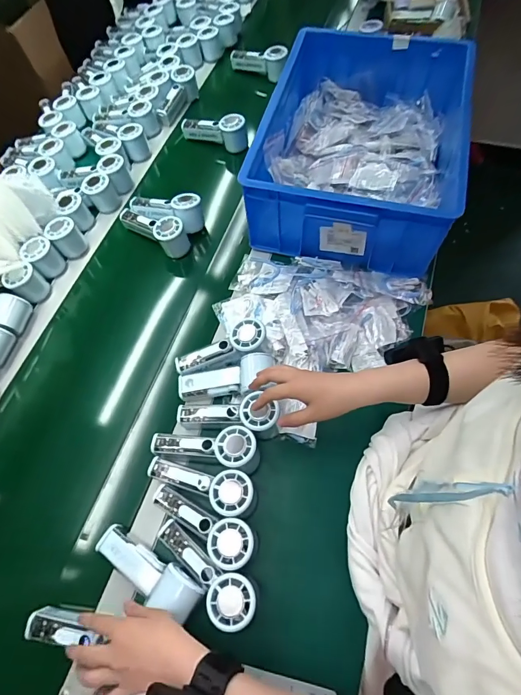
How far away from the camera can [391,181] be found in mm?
686

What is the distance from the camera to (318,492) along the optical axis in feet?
1.878

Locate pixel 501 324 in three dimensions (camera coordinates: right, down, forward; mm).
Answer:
(815, -78, 1332)

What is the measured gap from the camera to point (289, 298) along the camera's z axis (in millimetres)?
678

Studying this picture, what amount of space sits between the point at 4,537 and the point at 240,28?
1391 millimetres

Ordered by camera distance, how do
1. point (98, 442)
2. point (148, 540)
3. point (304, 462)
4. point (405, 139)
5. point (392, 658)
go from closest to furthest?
point (392, 658), point (148, 540), point (304, 462), point (405, 139), point (98, 442)

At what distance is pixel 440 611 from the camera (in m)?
0.235

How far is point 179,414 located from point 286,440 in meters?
0.166

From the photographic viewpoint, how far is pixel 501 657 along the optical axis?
19.0cm

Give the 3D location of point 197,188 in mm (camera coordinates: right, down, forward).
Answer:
(-171, -434, 1069)

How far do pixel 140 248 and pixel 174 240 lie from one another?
202 millimetres

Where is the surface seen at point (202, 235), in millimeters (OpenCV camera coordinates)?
(-120, -230, 811)

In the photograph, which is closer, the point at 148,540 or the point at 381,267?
the point at 148,540

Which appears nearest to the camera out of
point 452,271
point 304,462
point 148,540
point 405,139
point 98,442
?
point 148,540

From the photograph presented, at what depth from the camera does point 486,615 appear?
20.5 cm

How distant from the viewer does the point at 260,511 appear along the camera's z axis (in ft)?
1.826

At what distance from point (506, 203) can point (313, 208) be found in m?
1.371

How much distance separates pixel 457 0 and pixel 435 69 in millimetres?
347

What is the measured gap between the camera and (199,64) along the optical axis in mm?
1024

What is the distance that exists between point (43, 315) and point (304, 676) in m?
0.702

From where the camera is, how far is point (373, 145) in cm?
76.1

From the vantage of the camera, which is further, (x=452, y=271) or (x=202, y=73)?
(x=452, y=271)

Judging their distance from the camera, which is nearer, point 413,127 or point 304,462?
point 304,462
